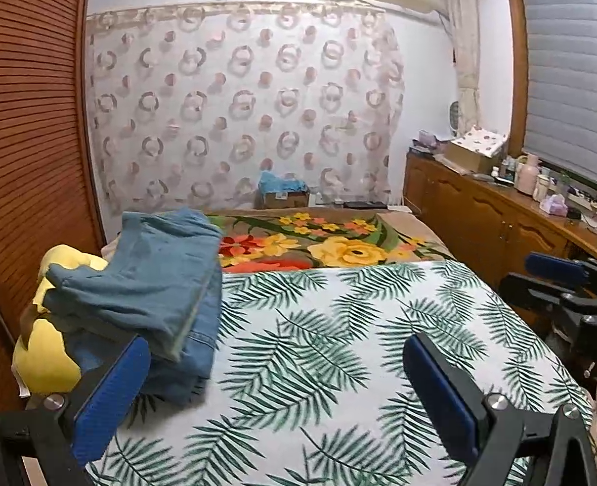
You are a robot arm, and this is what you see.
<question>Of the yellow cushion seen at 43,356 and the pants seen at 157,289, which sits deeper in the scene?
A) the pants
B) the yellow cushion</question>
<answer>B)</answer>
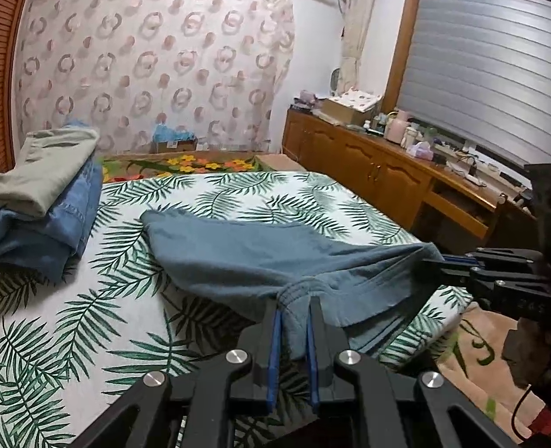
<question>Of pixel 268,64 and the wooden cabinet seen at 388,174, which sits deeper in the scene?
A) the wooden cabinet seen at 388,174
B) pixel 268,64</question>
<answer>B)</answer>
